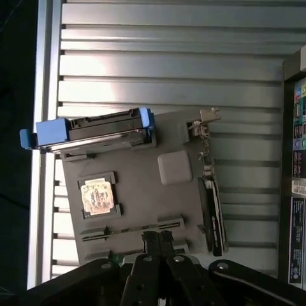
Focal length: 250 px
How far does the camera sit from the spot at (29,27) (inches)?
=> About 47.2 inches from the camera.
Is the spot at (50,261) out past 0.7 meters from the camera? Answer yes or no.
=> no
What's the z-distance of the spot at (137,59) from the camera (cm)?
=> About 37.6 centimeters from the camera.
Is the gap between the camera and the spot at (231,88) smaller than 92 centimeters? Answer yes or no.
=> yes
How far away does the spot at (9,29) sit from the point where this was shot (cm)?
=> Roughly 119.9 centimeters.
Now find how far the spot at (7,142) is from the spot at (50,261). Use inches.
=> Close to 39.2 inches.
